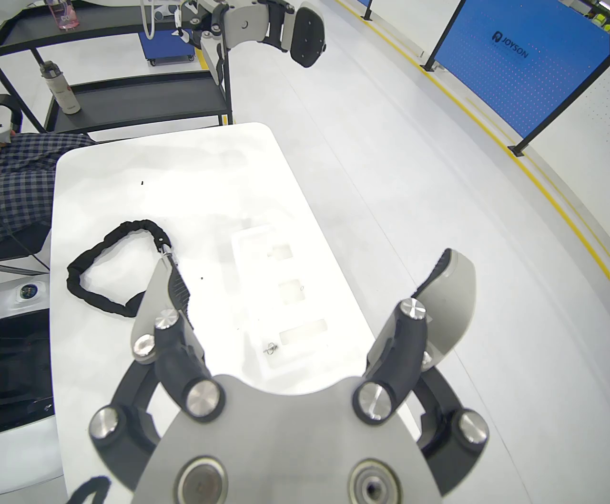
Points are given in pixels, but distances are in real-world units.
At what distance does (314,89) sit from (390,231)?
145.4cm

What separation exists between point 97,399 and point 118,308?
6.16 inches

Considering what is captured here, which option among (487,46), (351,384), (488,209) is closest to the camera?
(351,384)

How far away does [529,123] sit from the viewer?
1849 millimetres

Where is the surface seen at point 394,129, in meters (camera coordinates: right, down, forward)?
(0.801, -0.952, 1.860)

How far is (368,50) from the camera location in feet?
8.271

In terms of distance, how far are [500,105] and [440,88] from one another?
66.0cm

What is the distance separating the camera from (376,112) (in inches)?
75.76

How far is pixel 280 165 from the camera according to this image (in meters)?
0.666

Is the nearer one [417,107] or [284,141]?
[284,141]

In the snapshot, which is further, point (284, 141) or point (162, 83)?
point (284, 141)

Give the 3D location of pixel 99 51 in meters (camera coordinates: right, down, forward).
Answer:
(-1.797, -1.728, 1.840)

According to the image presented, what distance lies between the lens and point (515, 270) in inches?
55.14

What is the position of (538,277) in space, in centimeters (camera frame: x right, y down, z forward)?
(162.0, 23.1, 140.9)

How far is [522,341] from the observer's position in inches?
46.35

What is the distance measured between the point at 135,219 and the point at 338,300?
0.498 metres

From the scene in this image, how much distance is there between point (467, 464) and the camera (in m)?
0.056

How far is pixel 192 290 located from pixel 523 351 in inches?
66.86

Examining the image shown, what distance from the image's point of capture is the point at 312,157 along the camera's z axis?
1.550 metres

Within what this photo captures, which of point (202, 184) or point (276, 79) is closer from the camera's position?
point (202, 184)

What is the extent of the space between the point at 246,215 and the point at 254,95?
5.372ft

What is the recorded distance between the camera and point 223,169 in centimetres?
62.3

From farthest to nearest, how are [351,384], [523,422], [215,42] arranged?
[523,422] > [215,42] > [351,384]
